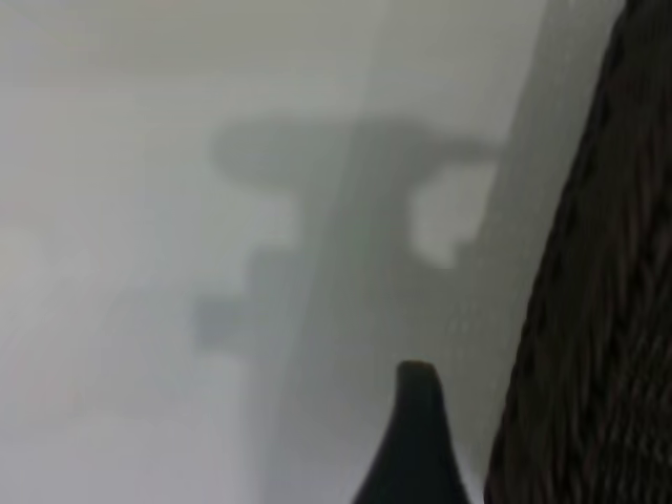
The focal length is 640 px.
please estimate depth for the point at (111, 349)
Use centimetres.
28.1
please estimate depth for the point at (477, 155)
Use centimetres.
26.5
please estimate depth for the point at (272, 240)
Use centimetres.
27.6
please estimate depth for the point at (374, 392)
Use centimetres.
28.3
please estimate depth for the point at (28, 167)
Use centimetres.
27.4
